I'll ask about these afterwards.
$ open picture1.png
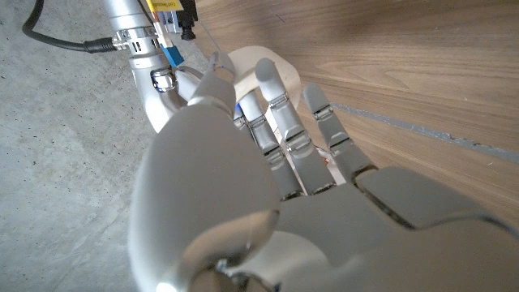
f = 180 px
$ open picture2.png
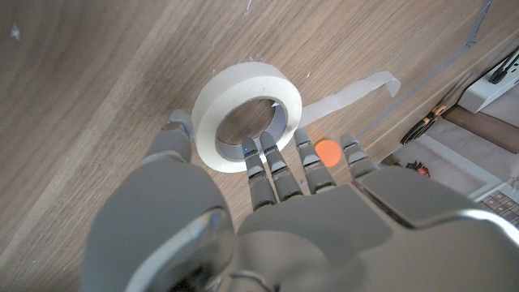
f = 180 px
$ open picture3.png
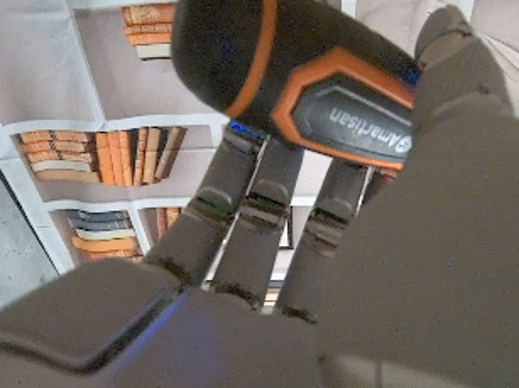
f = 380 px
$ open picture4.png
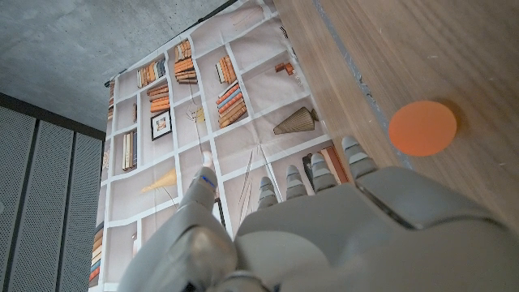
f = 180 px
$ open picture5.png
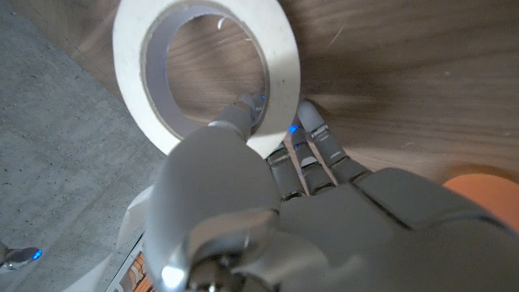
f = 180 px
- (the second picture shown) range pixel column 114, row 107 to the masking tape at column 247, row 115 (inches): 4.6
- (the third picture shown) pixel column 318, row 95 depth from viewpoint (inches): 4.4
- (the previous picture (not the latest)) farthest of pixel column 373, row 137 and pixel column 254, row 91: pixel column 254, row 91
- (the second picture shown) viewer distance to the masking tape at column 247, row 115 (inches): 7.8
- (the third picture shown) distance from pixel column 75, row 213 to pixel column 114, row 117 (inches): 8.5
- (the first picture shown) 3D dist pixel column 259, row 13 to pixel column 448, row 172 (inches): 17.6
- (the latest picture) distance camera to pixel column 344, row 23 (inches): 3.3
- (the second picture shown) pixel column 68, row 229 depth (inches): 7.9
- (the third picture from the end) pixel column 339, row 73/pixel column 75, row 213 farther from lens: pixel column 75, row 213
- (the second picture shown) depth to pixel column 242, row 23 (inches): 5.4
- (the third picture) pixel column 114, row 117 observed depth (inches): 24.6
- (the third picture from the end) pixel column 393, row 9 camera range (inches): 19.1
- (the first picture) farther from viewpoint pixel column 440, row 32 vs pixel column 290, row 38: pixel column 290, row 38
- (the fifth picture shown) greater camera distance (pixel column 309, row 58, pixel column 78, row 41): pixel column 78, row 41
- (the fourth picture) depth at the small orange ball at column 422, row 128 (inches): 5.9
